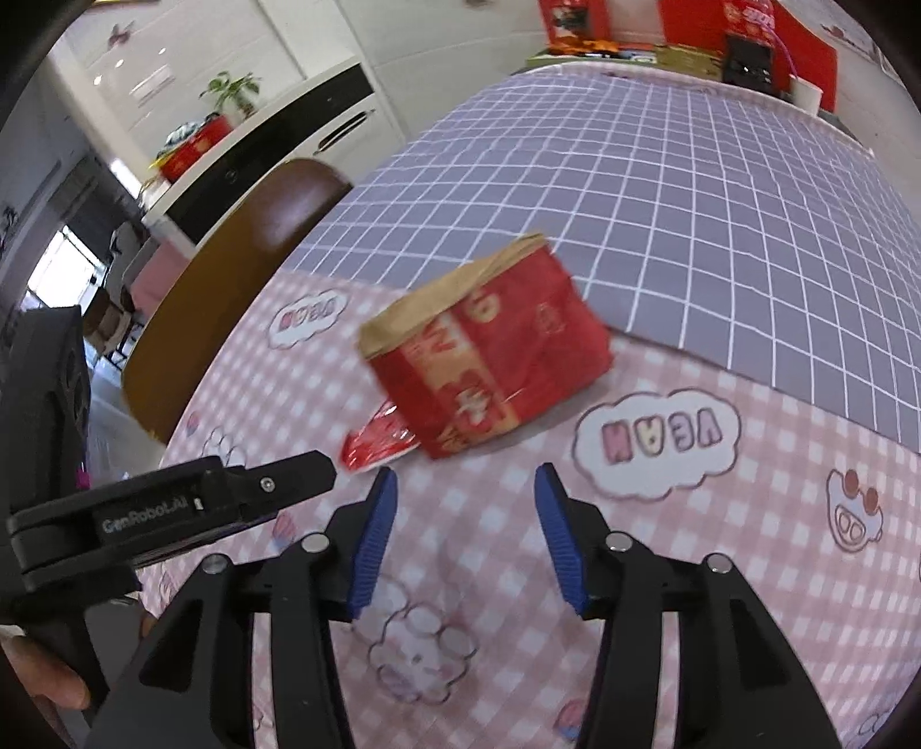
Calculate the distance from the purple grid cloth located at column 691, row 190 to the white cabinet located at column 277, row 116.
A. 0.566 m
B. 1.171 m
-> B.
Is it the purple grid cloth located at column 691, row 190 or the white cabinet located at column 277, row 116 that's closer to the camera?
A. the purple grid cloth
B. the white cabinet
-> A.
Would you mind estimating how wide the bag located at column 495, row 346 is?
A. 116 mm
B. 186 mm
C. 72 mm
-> A.
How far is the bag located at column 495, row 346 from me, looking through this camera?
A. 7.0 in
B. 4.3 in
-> A.
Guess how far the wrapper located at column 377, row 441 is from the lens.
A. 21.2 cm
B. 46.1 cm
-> A.
